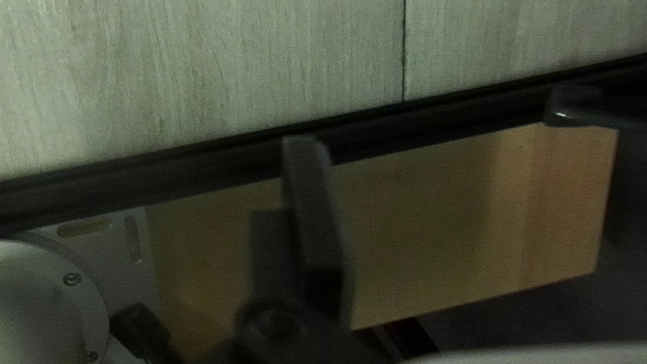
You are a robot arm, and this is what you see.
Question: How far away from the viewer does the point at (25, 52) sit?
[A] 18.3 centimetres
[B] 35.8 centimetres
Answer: B

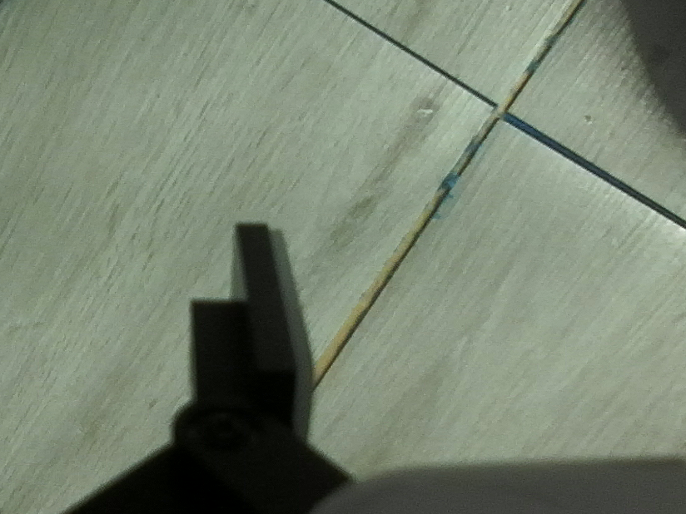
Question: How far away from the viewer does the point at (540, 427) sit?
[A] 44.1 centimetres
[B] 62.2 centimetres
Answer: A

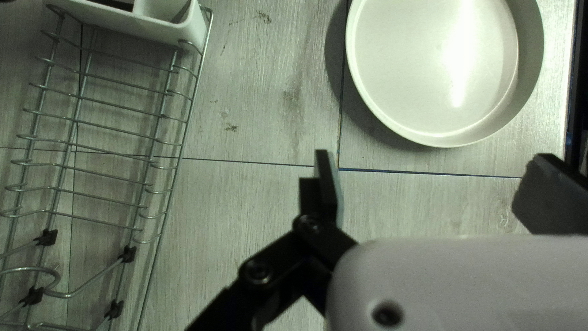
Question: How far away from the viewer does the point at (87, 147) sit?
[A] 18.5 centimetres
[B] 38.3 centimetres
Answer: B

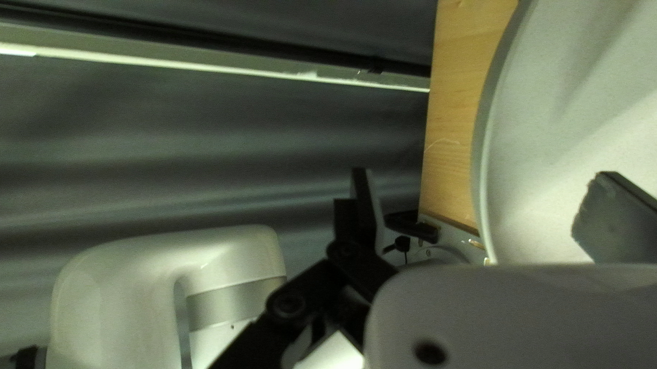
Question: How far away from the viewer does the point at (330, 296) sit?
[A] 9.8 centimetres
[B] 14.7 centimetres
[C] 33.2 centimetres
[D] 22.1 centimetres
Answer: A

